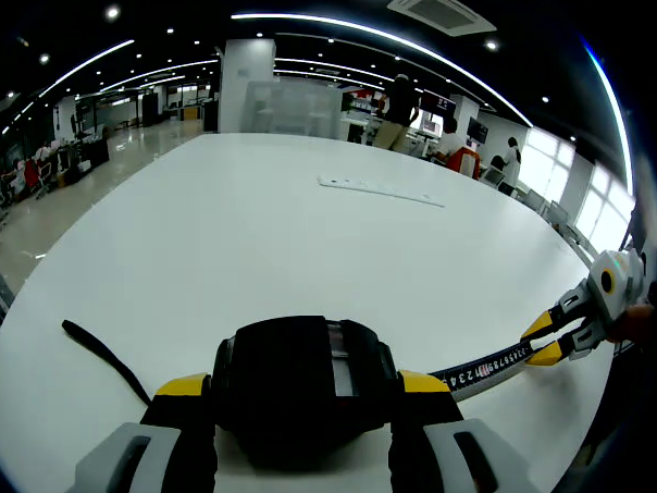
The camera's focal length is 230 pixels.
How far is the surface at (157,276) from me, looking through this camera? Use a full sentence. The camera sees the surface at (157,276) at a depth of 182 mm.
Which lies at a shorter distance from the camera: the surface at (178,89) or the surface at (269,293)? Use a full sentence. Comparing the surface at (178,89) with the surface at (269,293), the nearer to the camera is the surface at (269,293).
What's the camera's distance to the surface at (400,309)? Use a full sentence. In this image, the depth of the surface at (400,309) is roughly 203 mm.
